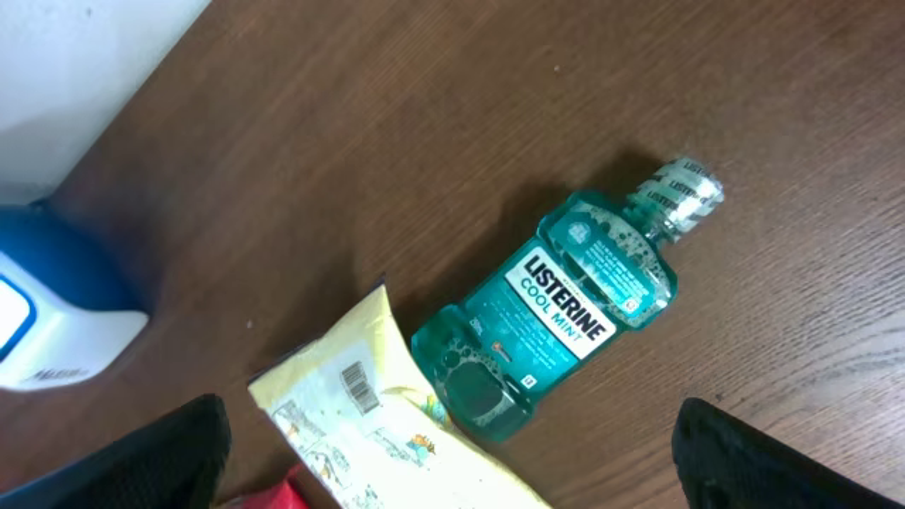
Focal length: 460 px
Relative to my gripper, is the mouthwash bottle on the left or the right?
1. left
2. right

2

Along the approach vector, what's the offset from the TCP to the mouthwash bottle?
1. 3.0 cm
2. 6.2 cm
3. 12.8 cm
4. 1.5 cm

3

